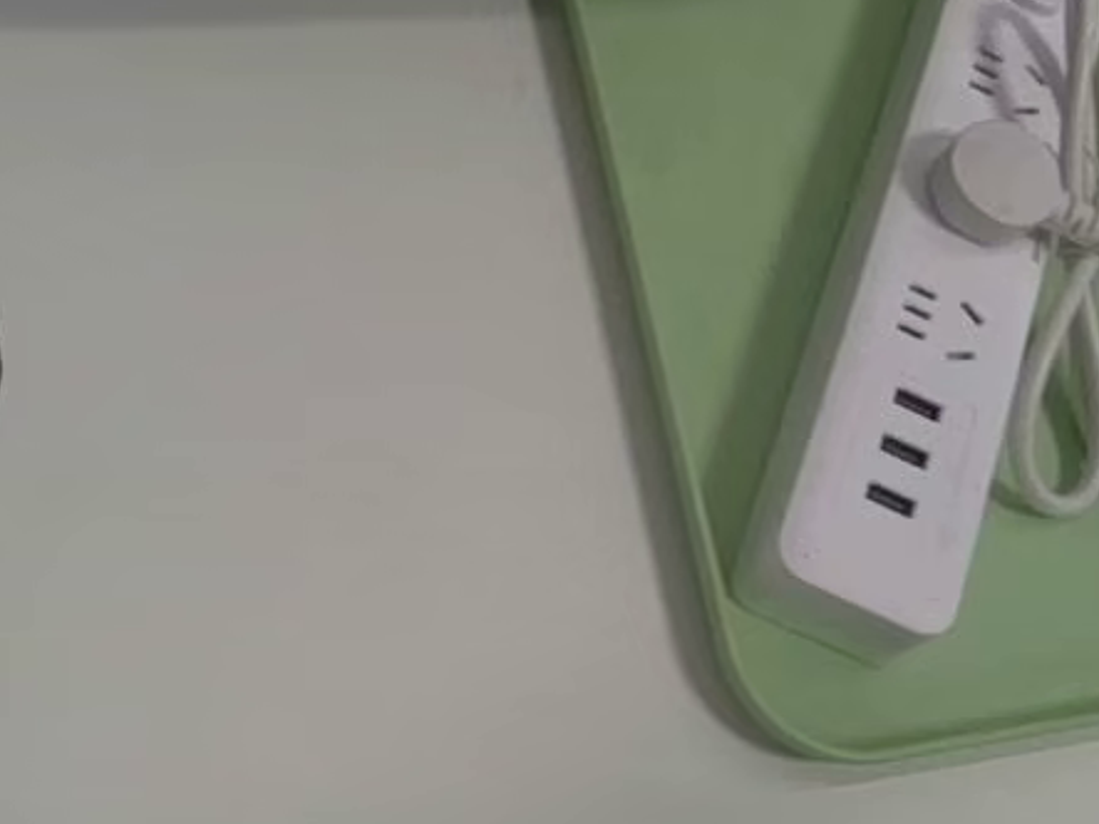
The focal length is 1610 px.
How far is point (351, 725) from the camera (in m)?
0.375
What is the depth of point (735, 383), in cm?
42.9
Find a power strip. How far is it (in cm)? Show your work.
Position in the image: (889, 450)
Endpoints: (840, 248), (1038, 305)
Size in the image = √((1038 - 840)² + (305 - 248)²) = 206 px
Physical size ≈ 5.4 cm
Depth = focal length · physical size / size in the image = 1610 · 5.4 / 206 = 42.2 cm
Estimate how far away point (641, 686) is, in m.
0.395
